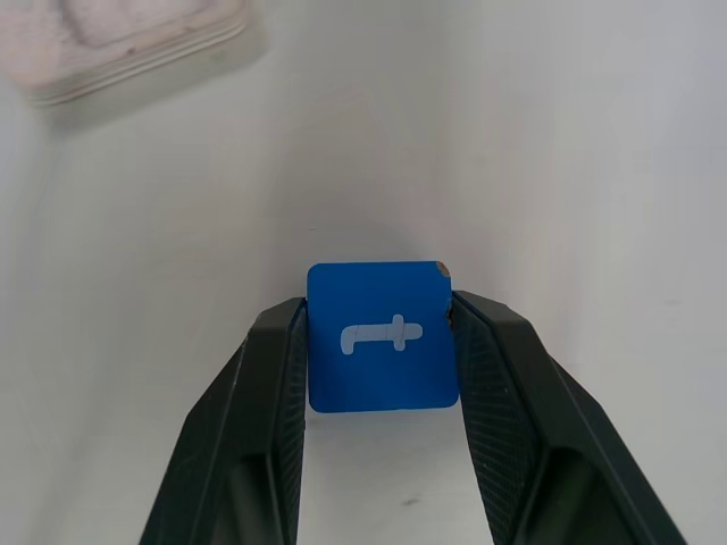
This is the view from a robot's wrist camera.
Check whether the distance from the camera to point (573, 267) is below 5cm.
A. Yes
B. No
B. No
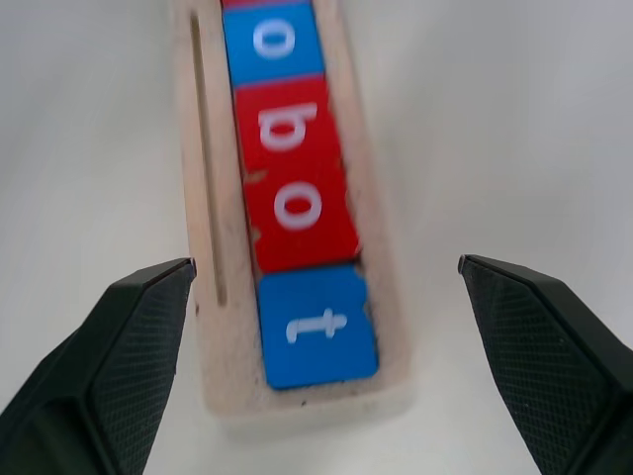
Check whether the distance from the camera to point (245, 148) is below 6cm.
A. No
B. Yes
A. No
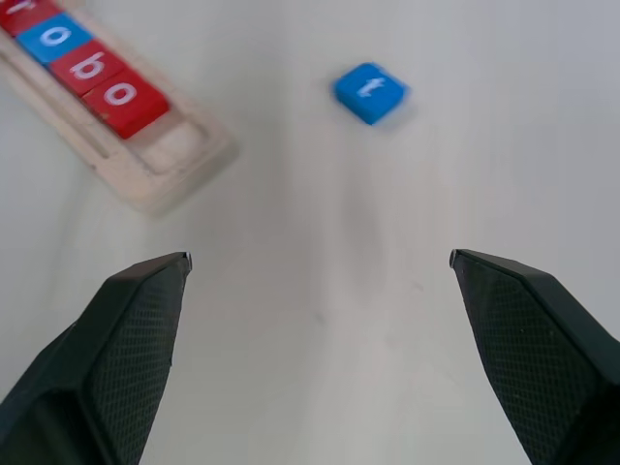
Check whether the distance from the camera to point (42, 133) is below 30cm.
A. No
B. Yes
B. Yes
